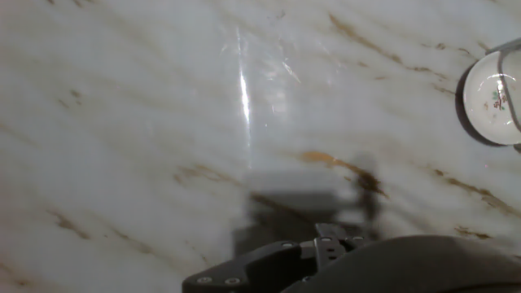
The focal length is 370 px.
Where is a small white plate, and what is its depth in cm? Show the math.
Position in the image: (487, 109)
Edge pixels: (477, 62), (499, 143)
Apparent span = sqrt((499 - 477)**2 + (143 - 62)**2) = 84 px
Actual span ~ 9.3 cm
Distance = focal length * actual span / apparent span = 370 * 9.3 / 84 = 41.0 cm
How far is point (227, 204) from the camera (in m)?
0.414
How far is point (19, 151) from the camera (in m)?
0.405
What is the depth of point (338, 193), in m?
0.417
